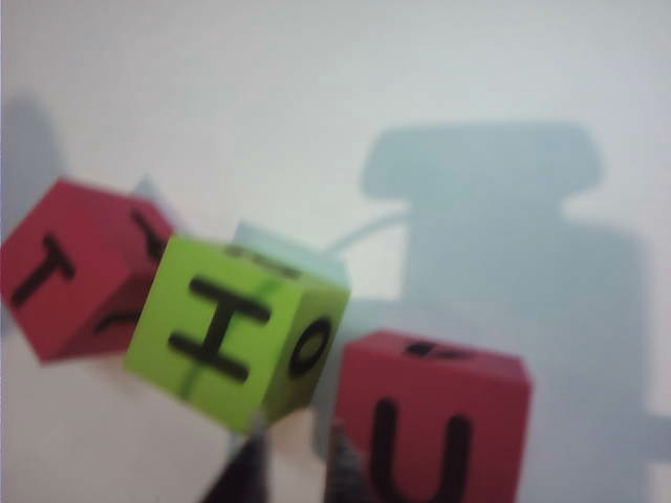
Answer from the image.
The picture puts the point at <42, 329> at a depth of 0.172 meters.
The distance separating the point at <599, 420> and the point at <92, 213> is roughly 0.191 meters.
From the lens, the point at <408, 266> is about 0.185 meters away.
